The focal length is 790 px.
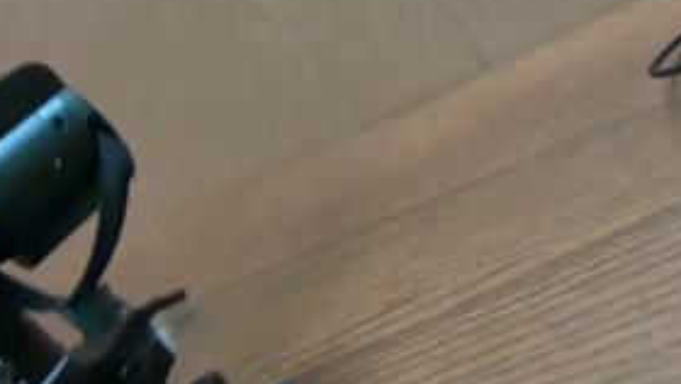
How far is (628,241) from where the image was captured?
374 mm

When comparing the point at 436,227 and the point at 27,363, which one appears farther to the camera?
the point at 436,227

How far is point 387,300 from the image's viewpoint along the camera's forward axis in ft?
1.53

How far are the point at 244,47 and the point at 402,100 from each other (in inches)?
5.70

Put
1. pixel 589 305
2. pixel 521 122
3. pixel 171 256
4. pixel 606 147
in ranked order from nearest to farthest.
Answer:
1. pixel 589 305
2. pixel 606 147
3. pixel 521 122
4. pixel 171 256

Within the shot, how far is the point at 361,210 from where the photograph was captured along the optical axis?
1.892 feet

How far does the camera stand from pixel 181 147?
77.0 centimetres

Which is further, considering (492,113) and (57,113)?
(492,113)

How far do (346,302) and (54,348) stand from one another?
0.20 metres

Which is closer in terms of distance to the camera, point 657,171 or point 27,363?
point 27,363

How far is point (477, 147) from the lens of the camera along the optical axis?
1.780ft

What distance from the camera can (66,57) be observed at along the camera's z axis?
746mm

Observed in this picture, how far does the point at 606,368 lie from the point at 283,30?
1.423 feet

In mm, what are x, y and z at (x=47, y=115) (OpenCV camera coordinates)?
(-118, -32, 335)

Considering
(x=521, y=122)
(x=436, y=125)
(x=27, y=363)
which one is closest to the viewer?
(x=27, y=363)

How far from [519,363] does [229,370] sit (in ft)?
0.72

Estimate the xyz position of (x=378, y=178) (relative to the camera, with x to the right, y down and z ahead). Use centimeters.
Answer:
(3.1, -1.1, 60.3)

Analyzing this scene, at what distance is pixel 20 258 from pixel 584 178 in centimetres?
28.7

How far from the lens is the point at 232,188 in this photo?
77.9 cm

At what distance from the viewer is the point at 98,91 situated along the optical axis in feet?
2.49

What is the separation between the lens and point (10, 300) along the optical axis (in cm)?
33.4

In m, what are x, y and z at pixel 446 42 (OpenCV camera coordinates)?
(0.088, -0.123, 0.635)

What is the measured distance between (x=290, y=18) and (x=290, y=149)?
0.427 ft
